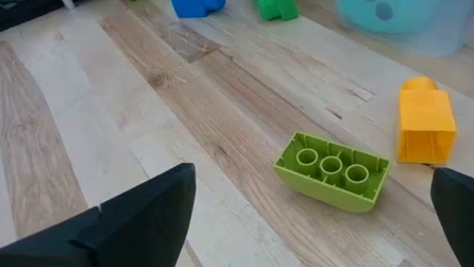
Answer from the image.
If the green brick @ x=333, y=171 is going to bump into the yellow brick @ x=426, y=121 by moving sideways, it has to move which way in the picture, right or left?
Right.
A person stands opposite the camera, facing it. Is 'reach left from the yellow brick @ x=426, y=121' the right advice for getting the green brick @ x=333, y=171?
No.
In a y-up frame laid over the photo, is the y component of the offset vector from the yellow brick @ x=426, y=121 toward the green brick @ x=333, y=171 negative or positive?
Negative.
